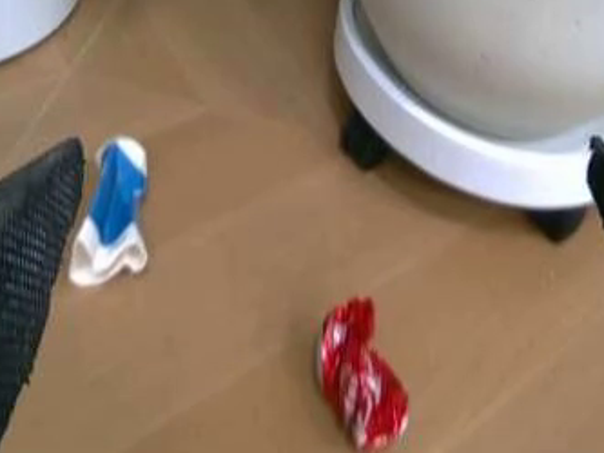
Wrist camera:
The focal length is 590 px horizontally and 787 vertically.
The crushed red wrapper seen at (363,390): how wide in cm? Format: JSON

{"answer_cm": 5.8}

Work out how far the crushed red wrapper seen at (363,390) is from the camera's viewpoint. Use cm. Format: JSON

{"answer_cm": 48.9}

